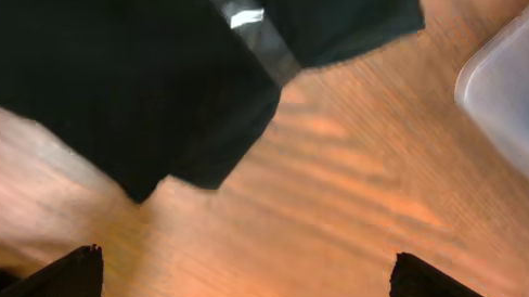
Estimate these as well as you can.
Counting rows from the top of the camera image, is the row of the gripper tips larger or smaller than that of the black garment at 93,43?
The row number is larger for the gripper tips.
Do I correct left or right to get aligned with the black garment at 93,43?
I'd say left.
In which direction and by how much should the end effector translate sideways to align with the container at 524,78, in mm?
Approximately 157 mm right.
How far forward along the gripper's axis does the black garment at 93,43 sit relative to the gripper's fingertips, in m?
Close to 0.098 m.
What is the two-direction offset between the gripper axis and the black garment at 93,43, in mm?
Move 71 mm left and 41 mm up.
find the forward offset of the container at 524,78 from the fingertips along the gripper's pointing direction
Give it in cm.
Roughly 12.2 cm.
